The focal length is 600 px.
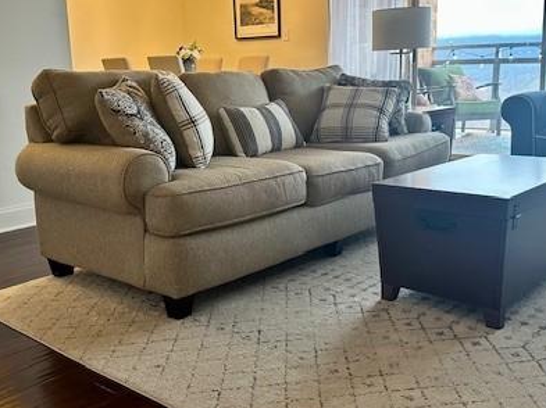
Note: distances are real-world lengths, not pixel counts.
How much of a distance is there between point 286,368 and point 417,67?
180 inches

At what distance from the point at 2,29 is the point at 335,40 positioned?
3456mm

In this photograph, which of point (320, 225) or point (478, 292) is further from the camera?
point (320, 225)

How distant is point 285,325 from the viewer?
7.19 ft

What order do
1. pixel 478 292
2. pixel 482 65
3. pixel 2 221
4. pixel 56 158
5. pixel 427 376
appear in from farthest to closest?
pixel 482 65
pixel 2 221
pixel 56 158
pixel 478 292
pixel 427 376

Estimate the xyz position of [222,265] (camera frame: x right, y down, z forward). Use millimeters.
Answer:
(-196, 242, 2348)

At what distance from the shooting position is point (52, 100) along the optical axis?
2.66 metres

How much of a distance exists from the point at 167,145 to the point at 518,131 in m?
2.60

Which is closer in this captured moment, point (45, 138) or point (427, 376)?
point (427, 376)

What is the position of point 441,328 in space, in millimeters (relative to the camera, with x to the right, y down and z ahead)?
(595, 440, 2119)

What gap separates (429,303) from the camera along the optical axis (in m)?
2.35

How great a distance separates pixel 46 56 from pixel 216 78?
4.71ft

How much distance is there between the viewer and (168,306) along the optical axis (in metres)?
2.28

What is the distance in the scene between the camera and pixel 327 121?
352 cm

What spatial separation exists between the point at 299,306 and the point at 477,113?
13.1 ft

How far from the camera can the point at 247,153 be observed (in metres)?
3.05

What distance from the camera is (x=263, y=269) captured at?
2697 millimetres

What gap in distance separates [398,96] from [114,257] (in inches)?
79.0

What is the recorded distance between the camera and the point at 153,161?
225 centimetres

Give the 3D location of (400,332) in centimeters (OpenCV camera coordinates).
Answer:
(45, 45, 210)

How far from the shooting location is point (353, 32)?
239 inches

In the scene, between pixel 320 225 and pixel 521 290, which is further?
pixel 320 225

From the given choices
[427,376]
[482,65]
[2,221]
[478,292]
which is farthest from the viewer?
[482,65]
